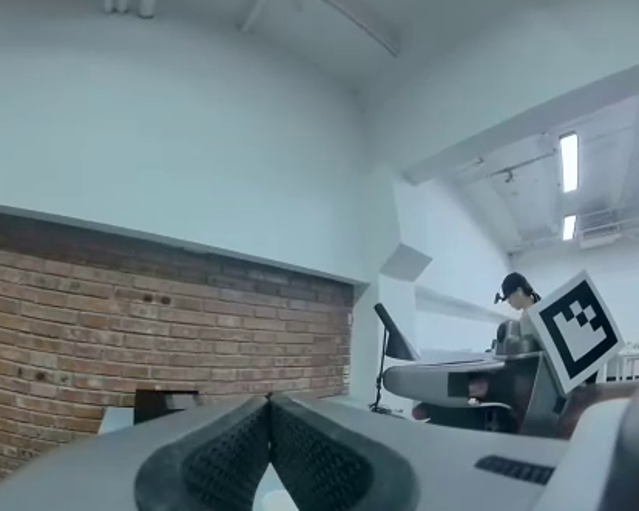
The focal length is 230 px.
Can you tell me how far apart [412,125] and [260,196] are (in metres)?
1.196

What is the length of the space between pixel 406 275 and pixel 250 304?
1.005 metres

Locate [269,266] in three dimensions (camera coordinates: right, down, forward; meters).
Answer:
(-0.243, 0.051, 1.121)

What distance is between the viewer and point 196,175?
0.847 meters

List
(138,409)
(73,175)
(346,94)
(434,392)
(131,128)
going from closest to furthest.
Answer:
(434,392)
(138,409)
(73,175)
(131,128)
(346,94)

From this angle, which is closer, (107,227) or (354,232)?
(107,227)

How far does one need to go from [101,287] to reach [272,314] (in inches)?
29.69

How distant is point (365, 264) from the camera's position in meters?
1.388

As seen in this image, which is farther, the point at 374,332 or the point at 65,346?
the point at 374,332

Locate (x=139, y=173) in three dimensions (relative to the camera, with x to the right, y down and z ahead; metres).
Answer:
(-0.654, -0.331, 0.695)

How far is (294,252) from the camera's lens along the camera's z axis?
107.3 centimetres

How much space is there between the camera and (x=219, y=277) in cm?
94.9

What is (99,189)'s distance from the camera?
1.926ft

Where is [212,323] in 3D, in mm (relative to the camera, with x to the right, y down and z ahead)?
(-443, 285, 876)

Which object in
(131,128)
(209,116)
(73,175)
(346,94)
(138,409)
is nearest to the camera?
(138,409)

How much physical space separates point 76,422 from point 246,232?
102.8 cm

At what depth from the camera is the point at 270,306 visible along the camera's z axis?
3.530 feet

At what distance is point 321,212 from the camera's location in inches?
49.28

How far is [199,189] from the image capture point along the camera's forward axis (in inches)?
33.18

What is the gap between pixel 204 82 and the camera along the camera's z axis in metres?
0.970

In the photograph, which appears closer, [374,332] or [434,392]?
[434,392]

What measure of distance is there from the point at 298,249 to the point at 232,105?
815 mm

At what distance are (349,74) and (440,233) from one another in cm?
167.8
